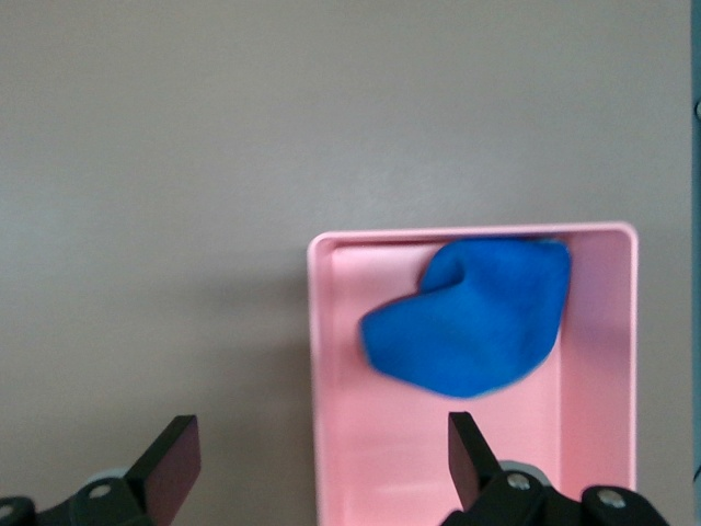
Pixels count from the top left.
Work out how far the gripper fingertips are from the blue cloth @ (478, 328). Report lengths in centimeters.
22.2 cm
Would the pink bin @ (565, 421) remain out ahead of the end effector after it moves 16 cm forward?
yep
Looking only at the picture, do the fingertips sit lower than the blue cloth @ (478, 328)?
yep
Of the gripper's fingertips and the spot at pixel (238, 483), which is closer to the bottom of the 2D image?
the spot at pixel (238, 483)
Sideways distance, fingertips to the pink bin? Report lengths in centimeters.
right by 22.0 cm
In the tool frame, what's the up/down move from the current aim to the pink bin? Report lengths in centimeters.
down by 12.1 cm
